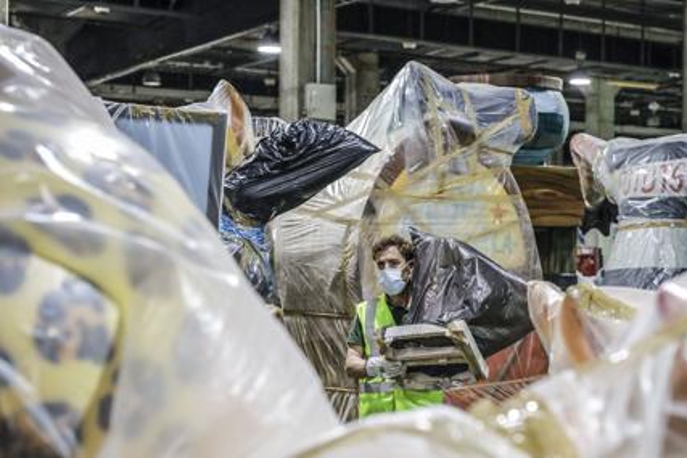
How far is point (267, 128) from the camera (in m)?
7.484
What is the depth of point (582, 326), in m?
1.589
